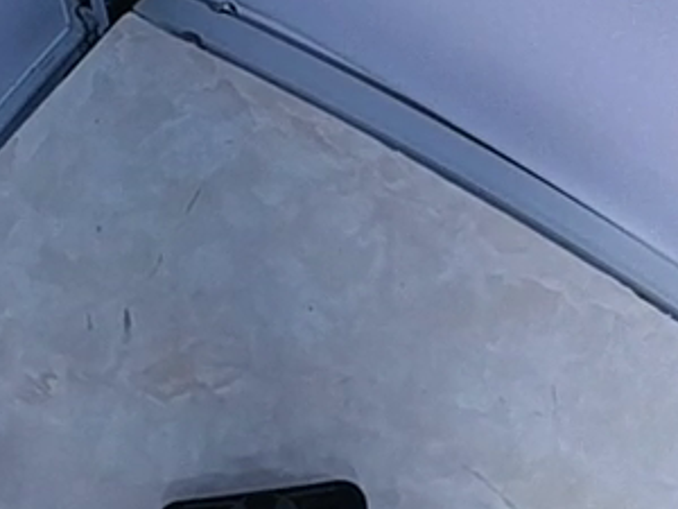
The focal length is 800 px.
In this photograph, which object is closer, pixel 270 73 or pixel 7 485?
pixel 7 485

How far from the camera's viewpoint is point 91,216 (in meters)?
0.296

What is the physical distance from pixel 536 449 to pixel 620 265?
9.1 cm

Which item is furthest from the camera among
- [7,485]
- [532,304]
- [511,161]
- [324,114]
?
[511,161]

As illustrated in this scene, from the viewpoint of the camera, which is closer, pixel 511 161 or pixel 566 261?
pixel 566 261

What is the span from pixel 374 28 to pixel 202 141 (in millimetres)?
88

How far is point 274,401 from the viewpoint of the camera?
0.902 feet

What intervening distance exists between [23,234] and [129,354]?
6.5cm

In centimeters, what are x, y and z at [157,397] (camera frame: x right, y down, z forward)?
(-6.3, 5.0, 27.1)

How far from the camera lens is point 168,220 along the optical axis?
0.980 feet

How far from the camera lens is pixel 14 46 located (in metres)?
0.344

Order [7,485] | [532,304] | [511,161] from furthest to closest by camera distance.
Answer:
[511,161] → [532,304] → [7,485]

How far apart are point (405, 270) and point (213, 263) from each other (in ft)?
0.235

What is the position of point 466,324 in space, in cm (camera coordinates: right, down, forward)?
(4.8, 2.6, 29.4)

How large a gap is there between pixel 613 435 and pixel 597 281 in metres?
0.061

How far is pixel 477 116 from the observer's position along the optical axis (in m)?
0.338

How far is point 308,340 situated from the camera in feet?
0.936

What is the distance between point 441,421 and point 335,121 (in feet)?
0.418

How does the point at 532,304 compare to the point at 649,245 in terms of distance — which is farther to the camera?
the point at 649,245

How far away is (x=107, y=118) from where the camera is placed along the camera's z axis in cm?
31.5

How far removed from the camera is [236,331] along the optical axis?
0.930ft

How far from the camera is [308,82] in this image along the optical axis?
0.343 metres

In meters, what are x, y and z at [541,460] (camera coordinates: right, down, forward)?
(0.074, 0.073, 0.276)
